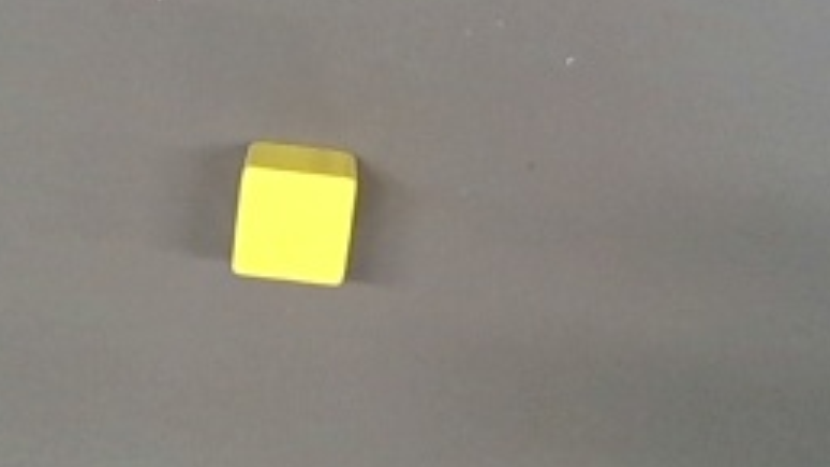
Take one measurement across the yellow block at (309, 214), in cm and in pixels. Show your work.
Real span ~ 5.0 cm
Opposite edges: (238, 206), (353, 220)
Span in pixels = sqrt((353 - 238)**2 + (220 - 206)**2) = 116 px
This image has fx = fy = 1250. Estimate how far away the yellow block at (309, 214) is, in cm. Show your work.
Distance from the camera = focal length * real span / span in pixels = 1250 * 5.0 / 116 = 53.9 cm
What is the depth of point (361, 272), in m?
0.60
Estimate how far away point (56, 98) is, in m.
0.58
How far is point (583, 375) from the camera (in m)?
0.60
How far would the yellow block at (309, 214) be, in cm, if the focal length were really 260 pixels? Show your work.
Distance from the camera = focal length * real span / span in pixels = 260 * 5.0 / 116 = 11.2 cm
